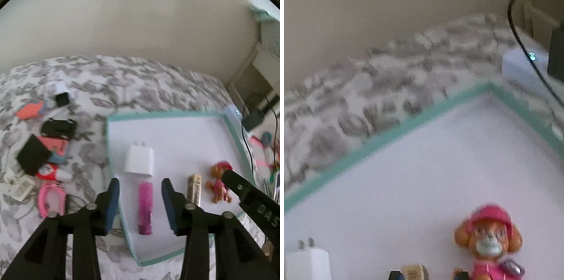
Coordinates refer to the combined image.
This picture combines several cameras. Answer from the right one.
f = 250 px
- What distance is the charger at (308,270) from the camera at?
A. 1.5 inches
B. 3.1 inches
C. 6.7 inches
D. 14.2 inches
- C.
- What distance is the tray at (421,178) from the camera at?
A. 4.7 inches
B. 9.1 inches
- B.
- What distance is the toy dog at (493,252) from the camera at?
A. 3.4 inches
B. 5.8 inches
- B.
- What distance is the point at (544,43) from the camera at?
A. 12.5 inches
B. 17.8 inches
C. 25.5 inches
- B.
